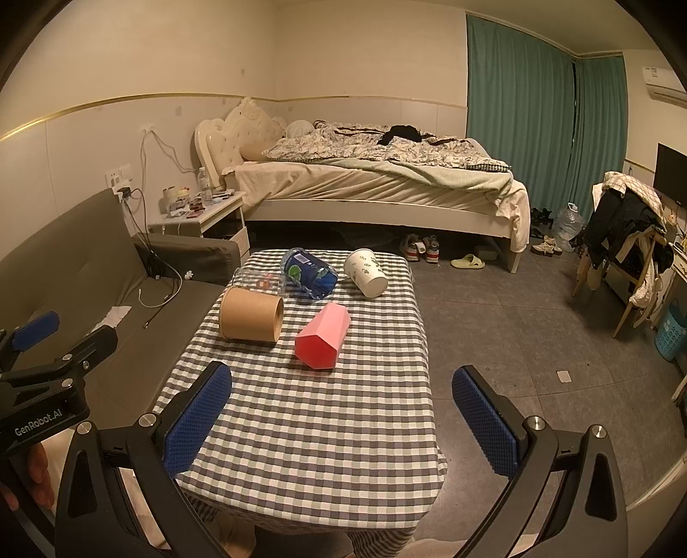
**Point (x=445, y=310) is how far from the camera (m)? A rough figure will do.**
1.3

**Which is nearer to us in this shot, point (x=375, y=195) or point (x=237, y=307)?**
point (x=237, y=307)

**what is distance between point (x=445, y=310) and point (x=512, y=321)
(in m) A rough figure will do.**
0.4

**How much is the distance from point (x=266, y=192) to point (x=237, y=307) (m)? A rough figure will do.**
1.3

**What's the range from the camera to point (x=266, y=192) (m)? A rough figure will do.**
1.5

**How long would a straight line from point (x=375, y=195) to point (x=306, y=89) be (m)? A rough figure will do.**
1.9

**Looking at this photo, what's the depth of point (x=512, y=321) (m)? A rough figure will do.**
1.2

